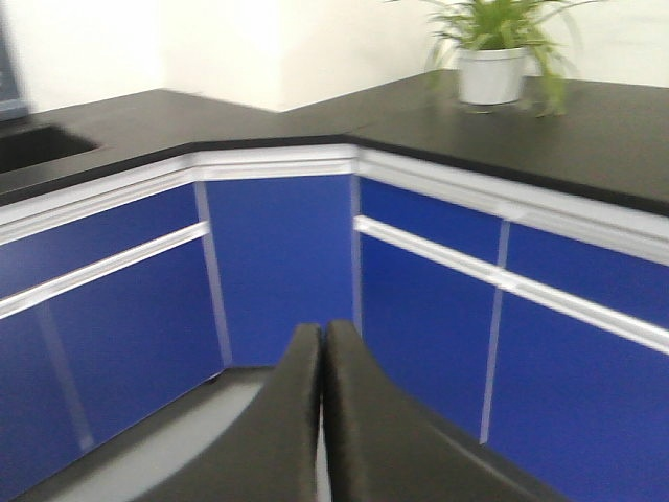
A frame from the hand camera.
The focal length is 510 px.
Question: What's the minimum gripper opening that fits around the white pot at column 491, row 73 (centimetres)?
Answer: 15.1 centimetres.

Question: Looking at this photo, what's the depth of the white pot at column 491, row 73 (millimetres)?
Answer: 1265 millimetres.

